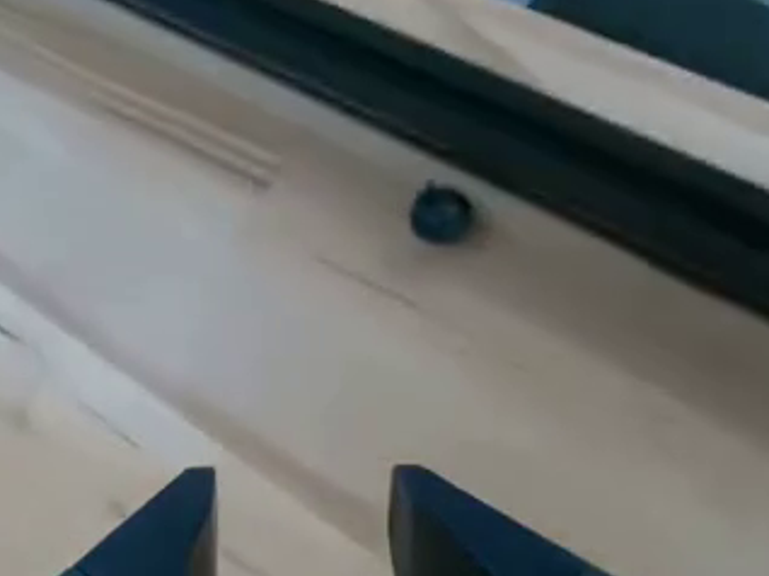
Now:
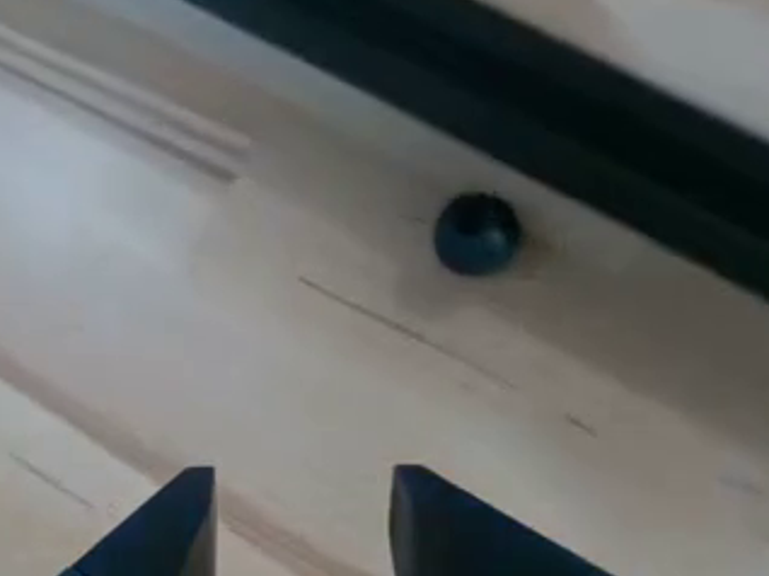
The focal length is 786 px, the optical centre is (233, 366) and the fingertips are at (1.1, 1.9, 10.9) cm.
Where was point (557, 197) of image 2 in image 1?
[499, 192]
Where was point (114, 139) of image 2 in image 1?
[187, 160]
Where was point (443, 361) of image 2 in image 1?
[417, 317]
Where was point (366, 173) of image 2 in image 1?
[366, 181]
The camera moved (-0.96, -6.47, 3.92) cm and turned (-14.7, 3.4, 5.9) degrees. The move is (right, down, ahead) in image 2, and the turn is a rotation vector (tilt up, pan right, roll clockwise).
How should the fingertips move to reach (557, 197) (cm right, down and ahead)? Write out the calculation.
Same point in image 1: (499, 192)
Lens distortion: small
Without the rotation = (499, 192) rotated by (14.7, -3.4, -5.9) degrees = (440, -59)
Shift in y = -59 - 197 = -256 px
Pixels from centre = -59 - 366 = -425 px
Depth = (focal length · move down - pixels from centre · move ahead) / shift = (786 · (-6.47) - (-425) · 3.92) / (-256) = (-5085.42 - (-1666)) / (-256) = -3419.42 / (-256) = 13.4 cm
Right of the camera = (x - centre x) · depth / focal length = (557 - 233) · 13.4 / 786 = 5.5 cm
Down from the camera = (y - centre y) · depth / focal length = (197 - 366) · 13.4 / 786 = -2.9 cm
Offset = (right, down, depth) - fingertips = (5.5, -2.9, 13.4) - (1.1, 1.9, 10.9) = (4.4, -4.8, 2.5) cm
Between the fingers? no
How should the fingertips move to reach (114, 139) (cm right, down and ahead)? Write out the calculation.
Same point in image 1: (187, 160)
Lens distortion: small
Without the rotation = (187, 160) rotated by (14.7, -3.4, -5.9) degrees = (97, -69)
Shift in y = -69 - 139 = -208 px
Pixels from centre = -69 - 366 = -435 px
Depth = (focal length · move down - pixels from centre · move ahead) / shift = (786 · (-6.47) - (-435) · 3.92) / (-208) = (-5085.42 - (-1705.2)) / (-208) = -3380.22 / (-208) = 16.3 cm
Right of the camera = (x - centre x) · depth / focal length = (114 - 233) · 16.3 / 786 = -2.5 cm
Down from the camera = (y - centre y) · depth / focal length = (139 - 366) · 16.3 / 786 = -4.7 cm
Offset = (right, down, depth) - fingertips = (-2.5, -4.7, 16.3) - (1.1, 1.9, 10.9) = (-3.6, -6.6, 5.4) cm
Between the fingers? no
